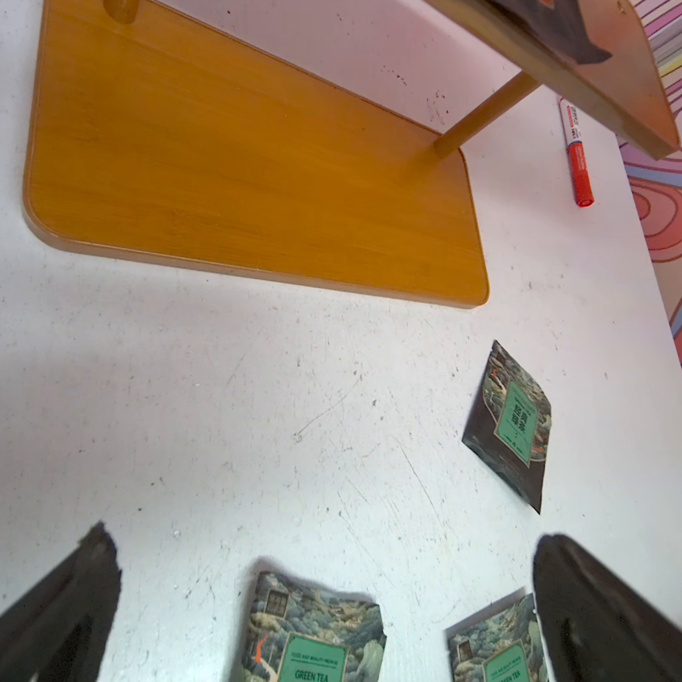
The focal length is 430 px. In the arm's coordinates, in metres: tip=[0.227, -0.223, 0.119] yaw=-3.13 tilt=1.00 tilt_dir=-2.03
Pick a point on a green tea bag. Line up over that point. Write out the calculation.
Green tea bag: at (312, 651)
Going straight down, the gripper lands at: (175, 532)
Offset right in the picture ~ 0.062 m
Offset up in the picture ~ -0.046 m
Picture right, in the arm's axes = (cos(yaw), sin(yaw)) = (cos(-3.13), sin(-3.13)) = (-1.000, -0.012)
Picture up, in the arm's axes = (-sin(yaw), cos(yaw)) = (0.012, -1.000)
Move = offset right * picture right + offset up * picture up = 0.062 * (-1.000, -0.012) + (-0.046) * (0.012, -1.000) = (-0.063, 0.045) m
New position = tip + move = (0.227, -0.223) + (-0.063, 0.045) = (0.164, -0.178) m
Length of the move = sqrt((-0.063)**2 + 0.045**2) = 0.077 m
Lined up to begin with (within 0.02 m)? 0.077 >= 0.02, so no
